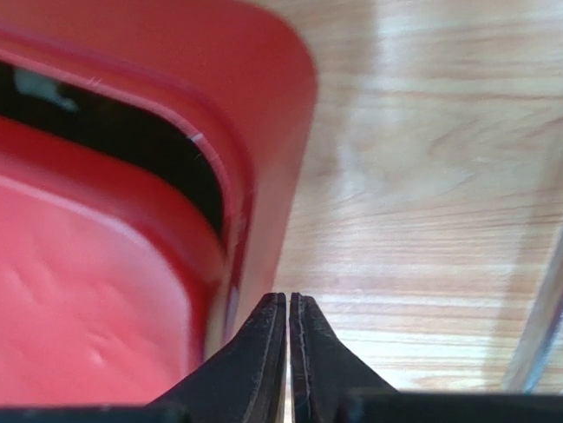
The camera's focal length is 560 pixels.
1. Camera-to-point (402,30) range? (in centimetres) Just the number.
14.4
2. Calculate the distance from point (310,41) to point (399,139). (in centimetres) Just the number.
3.7
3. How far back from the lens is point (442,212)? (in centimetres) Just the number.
16.9
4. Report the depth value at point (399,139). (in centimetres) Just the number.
16.0
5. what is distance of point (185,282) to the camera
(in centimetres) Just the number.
10.9
